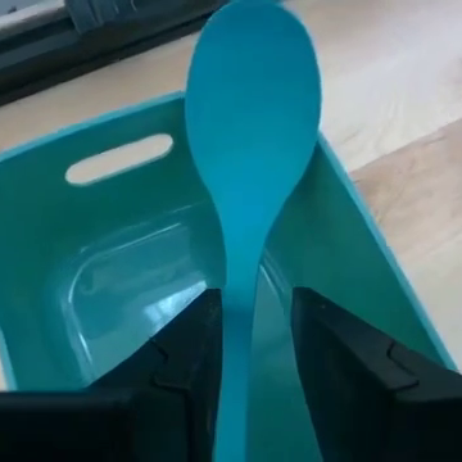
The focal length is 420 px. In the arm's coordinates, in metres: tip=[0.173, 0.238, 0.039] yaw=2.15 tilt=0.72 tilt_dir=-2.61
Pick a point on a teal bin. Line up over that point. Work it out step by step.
Teal bin: at (5, 244)
Going straight down, the gripper lands at: (261, 310)
Error right in the picture ≈ -0.071 m
Error up in the picture ≈ 0.018 m
Picture right, in the arm's axes = (cos(yaw), sin(yaw)) = (cos(2.15), sin(2.15)) = (-0.547, 0.837)
Picture up, in the arm's axes = (-sin(yaw), cos(yaw)) = (-0.837, -0.547)
Move = error right × picture right + error up × picture up = -0.071 × (-0.547, 0.837) + 0.018 × (-0.837, -0.547) = (0.024, -0.069) m
Target = tip + move = (0.173, 0.238) + (0.024, -0.069) = (0.197, 0.169) m
Distance to move = √(0.024² + (-0.069)²) = 0.073 m
Lined up to begin with (within 0.02 m)? 0.073 ≥ 0.02, so no
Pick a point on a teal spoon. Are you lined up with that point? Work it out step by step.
Teal spoon: at (250, 117)
Going straight down, the gripper lands at: (261, 310)
Error right in the picture ≈ -0.004 m
Error up in the picture ≈ 0.047 m
Picture right, in the arm's axes = (cos(yaw), sin(yaw)) = (cos(2.15), sin(2.15)) = (-0.547, 0.837)
Picture up, in the arm's axes = (-sin(yaw), cos(yaw)) = (-0.837, -0.547)
Move = error right × picture right + error up × picture up = -0.004 × (-0.547, 0.837) + 0.047 × (-0.837, -0.547) = (-0.037, -0.029) m
Target = tip + move = (0.173, 0.238) + (-0.037, -0.029) = (0.136, 0.209) m
Distance to move = √((-0.037)² + (-0.029)²) = 0.047 m
Lined up (within 0.02 m)? 0.047 ≥ 0.02, so no
